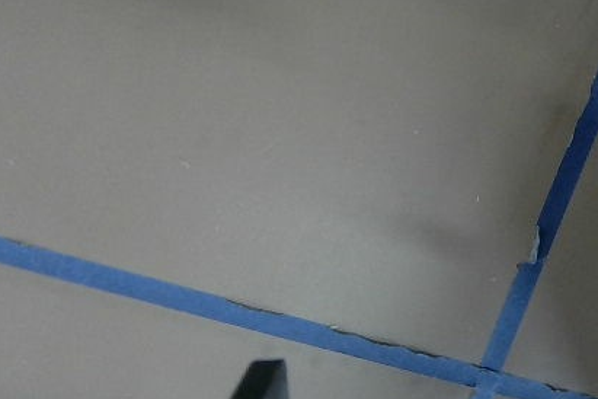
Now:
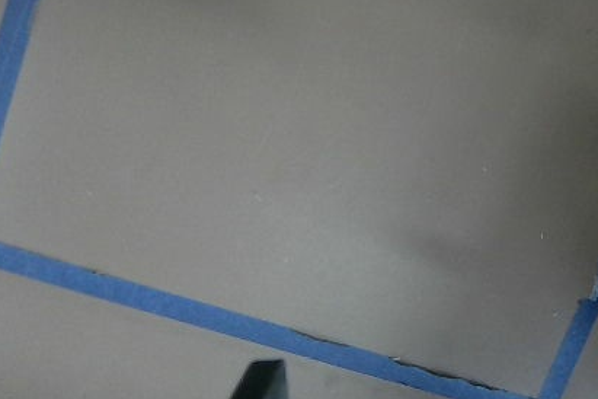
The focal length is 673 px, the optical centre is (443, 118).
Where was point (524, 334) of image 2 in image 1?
[463, 299]
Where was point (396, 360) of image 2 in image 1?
[334, 329]
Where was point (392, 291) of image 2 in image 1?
[326, 259]
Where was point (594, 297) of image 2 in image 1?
[533, 261]
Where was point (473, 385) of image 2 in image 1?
[414, 352]
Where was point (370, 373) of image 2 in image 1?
[308, 343]
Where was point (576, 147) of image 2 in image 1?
[509, 109]
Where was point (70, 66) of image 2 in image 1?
out of view
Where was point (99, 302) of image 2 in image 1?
[26, 276]
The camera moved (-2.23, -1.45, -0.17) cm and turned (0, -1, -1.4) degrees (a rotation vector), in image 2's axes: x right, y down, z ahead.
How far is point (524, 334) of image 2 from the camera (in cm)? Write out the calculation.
In image 1: (463, 299)
Lens distortion: small
With the camera's turn undone = (463, 299) rotated by (0, 1, 1.4) degrees = (470, 300)
Parallax in x = 470 - 524 = -54 px
Pixels from centre = 470 - 443 = 27 px
Depth = (focal length × move right - pixels from centre × move ahead) / parallax = (673 × (-2.23) - 27 × (-0.17)) / (-54) = (-1500.79 - (-4.59)) / (-54) = -1496.2 / (-54) = 27.7 cm
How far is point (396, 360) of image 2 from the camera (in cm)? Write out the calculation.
In image 1: (334, 329)
Lens distortion: small
With the camera's turn undone = (334, 329) rotated by (0, 1, 1.4) degrees = (341, 326)
Parallax in x = 341 - 396 = -55 px
Pixels from centre = 341 - 443 = -102 px
Depth = (focal length × move right - pixels from centre × move ahead) / parallax = (673 × (-2.23) - (-102) × (-0.17)) / (-55) = (-1500.79 - 17.34) / (-55) = -1518.13 / (-55) = 27.6 cm
